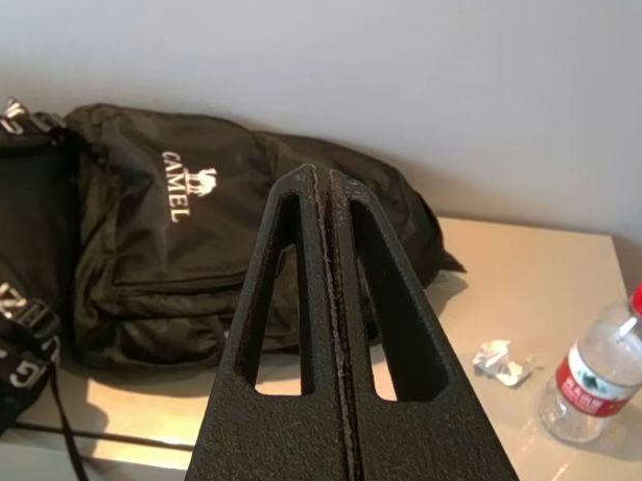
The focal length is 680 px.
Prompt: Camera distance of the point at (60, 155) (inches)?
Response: 27.4 in.

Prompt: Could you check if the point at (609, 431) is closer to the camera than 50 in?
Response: Yes.

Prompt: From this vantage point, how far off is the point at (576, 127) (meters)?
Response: 0.741 m.

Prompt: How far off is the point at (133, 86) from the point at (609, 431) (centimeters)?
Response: 60.0 cm.

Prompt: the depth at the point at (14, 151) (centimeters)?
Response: 63.7 cm.

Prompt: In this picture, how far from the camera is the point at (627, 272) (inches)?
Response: 35.9 in.

